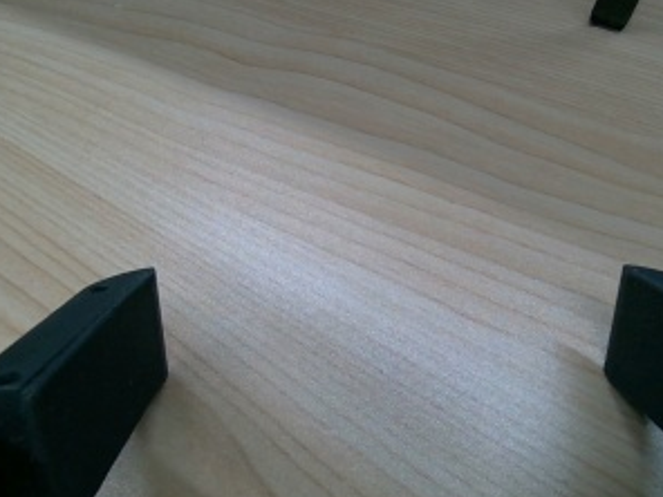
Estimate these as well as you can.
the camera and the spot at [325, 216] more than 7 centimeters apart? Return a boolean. true
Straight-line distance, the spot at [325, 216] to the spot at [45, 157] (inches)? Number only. 3.7
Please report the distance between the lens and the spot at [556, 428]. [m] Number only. 0.103
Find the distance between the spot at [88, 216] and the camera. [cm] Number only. 14.2
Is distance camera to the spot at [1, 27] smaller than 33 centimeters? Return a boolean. true
